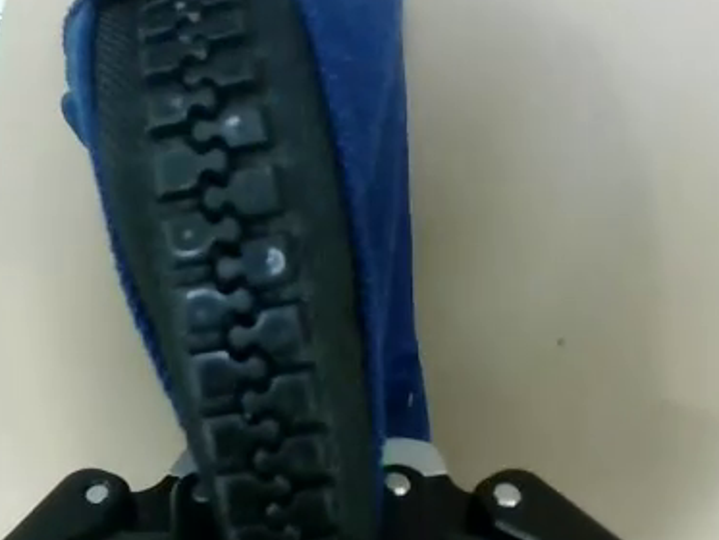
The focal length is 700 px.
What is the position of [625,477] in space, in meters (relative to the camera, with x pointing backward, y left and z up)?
(-0.179, -0.075, -0.058)

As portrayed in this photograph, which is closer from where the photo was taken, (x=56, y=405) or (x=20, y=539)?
(x=20, y=539)

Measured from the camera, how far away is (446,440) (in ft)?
0.617

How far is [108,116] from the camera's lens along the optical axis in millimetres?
68

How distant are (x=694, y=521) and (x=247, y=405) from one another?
0.166 m

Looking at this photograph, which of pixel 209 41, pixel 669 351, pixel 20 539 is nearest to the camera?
pixel 209 41

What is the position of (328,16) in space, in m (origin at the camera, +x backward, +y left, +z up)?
(-0.073, 0.003, 0.028)

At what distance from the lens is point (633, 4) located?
0.144 metres

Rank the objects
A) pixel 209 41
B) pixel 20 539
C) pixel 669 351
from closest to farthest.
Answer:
pixel 209 41, pixel 20 539, pixel 669 351

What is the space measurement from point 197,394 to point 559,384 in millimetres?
127

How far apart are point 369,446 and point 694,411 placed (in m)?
0.129

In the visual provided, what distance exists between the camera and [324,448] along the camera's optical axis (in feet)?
0.242

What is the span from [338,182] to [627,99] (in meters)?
0.109

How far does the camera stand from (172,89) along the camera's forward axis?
65 mm

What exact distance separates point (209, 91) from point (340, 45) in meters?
0.017

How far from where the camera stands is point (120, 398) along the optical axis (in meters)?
0.211

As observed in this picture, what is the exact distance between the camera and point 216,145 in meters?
0.066

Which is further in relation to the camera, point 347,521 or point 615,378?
point 615,378

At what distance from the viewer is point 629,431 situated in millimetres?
175

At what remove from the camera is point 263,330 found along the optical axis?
0.069 metres

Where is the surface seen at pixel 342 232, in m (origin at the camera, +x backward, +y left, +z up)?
(-0.070, 0.002, 0.004)

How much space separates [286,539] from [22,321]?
0.170 metres

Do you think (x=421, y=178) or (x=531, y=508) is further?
(x=421, y=178)
